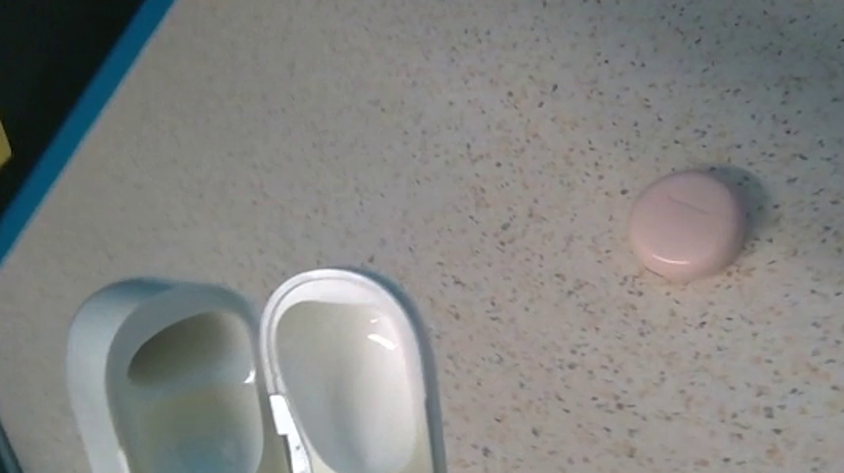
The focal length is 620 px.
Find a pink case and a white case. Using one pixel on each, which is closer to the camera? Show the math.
Pink case: pixel (688, 223), depth ≈ 26.3 cm
White case: pixel (352, 386), depth ≈ 8.5 cm
Compare the depths: 8.5 < 26.3
Closer to the camera: white case
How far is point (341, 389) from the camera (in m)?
0.09
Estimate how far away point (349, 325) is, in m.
0.08
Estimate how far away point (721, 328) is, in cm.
26.4
